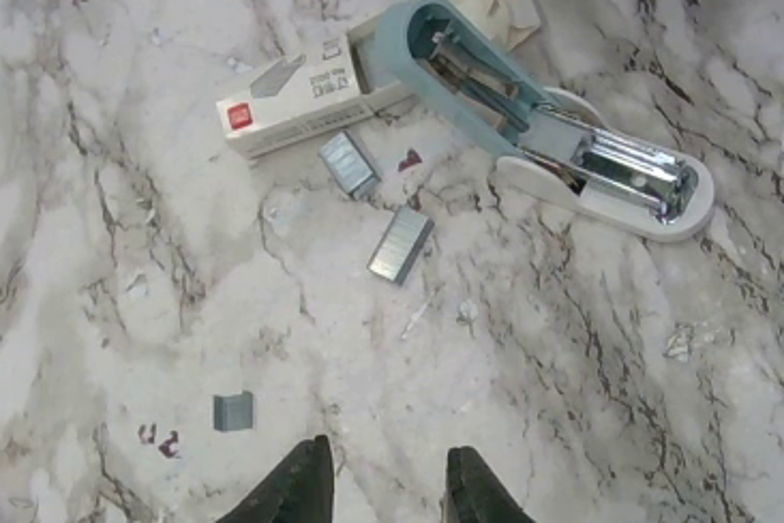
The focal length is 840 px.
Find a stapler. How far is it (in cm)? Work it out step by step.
Pixel: (555, 148)
Endpoints: (377, 28), (695, 230)
Size in pixels = √((695 − 377)² + (230 − 28)²) = 377 px
Real size ≈ 11.1 cm
Distance from the camera = focal length × real size / size in pixels = 840 × 11.1 / 377 = 24.7 cm
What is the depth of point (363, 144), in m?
0.310
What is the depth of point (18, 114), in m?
0.381
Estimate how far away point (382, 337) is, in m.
0.290
